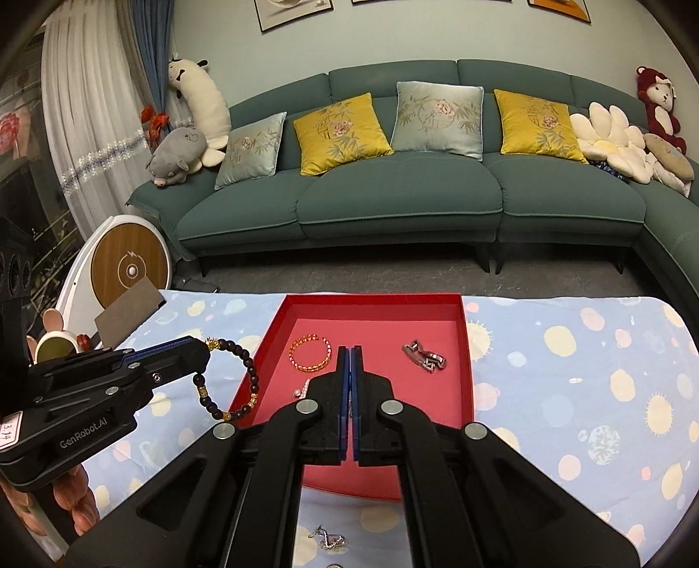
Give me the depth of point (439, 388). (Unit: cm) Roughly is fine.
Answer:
27 cm
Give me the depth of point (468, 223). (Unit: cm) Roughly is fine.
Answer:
78 cm
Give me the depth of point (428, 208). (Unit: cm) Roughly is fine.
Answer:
79 cm
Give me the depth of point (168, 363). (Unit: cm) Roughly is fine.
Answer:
11 cm
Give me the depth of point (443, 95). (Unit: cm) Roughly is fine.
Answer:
92 cm
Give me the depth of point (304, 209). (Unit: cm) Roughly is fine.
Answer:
92 cm
